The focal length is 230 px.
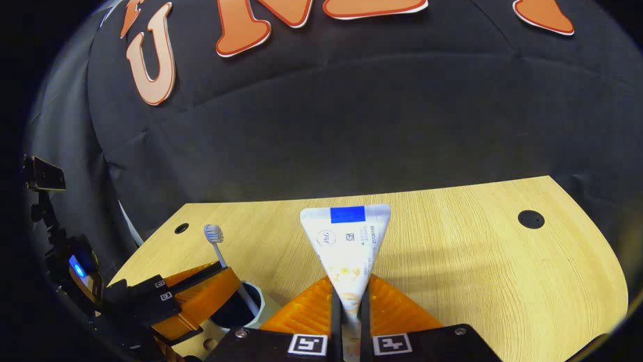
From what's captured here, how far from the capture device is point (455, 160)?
0.349m

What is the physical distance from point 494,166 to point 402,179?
19.0cm

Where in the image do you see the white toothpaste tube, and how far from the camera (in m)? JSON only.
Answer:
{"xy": [348, 244], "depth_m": 0.113}

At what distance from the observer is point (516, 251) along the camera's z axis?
21.6cm

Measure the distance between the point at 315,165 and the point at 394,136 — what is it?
0.163 metres

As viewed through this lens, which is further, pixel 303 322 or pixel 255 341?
pixel 303 322

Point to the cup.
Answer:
(239, 310)

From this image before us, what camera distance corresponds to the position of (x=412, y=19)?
21.3 centimetres

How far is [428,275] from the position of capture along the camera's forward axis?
25.1 cm

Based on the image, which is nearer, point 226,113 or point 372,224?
point 372,224

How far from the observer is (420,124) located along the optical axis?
0.324 metres

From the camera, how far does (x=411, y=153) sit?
36.6 centimetres

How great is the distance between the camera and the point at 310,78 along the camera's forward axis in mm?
319

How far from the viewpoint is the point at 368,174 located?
1.384 ft

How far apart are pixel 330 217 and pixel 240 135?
37.8 centimetres

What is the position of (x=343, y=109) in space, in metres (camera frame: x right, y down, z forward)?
(0.033, -0.130, 0.343)

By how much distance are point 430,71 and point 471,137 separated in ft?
0.482

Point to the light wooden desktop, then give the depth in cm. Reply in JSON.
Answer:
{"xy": [491, 272], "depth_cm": 20.9}

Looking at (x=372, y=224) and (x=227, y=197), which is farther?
(x=227, y=197)

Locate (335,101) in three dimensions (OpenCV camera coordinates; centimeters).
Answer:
(1.9, -14.4, 33.7)
